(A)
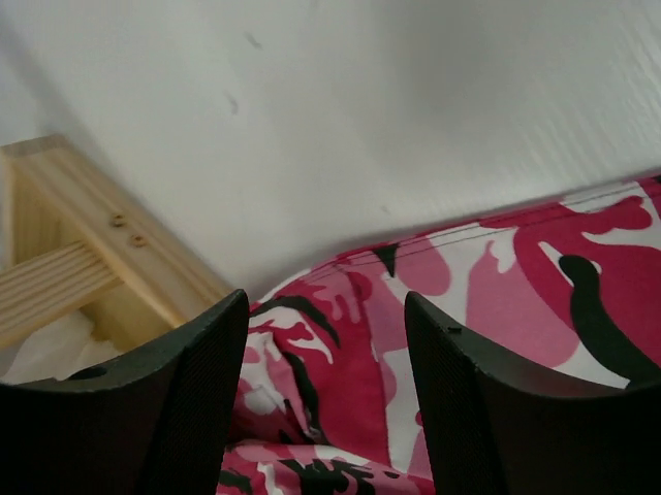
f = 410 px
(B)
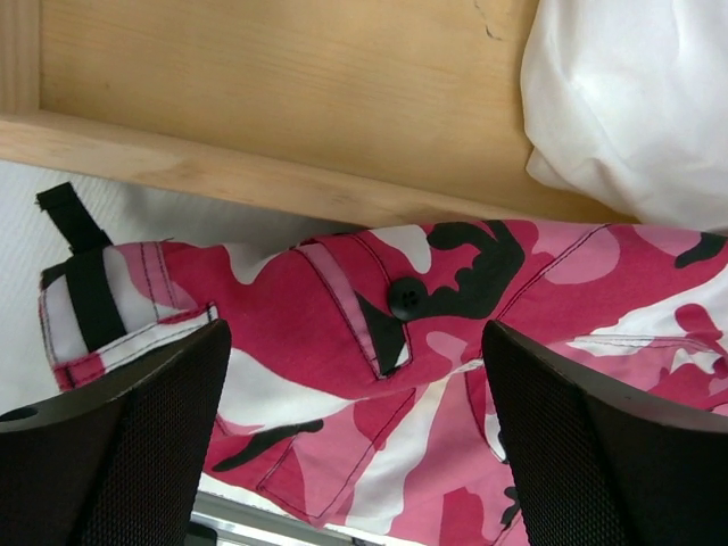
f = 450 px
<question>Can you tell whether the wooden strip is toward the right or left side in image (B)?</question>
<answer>Left</answer>
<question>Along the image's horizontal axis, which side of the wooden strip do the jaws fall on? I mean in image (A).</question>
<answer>Right</answer>
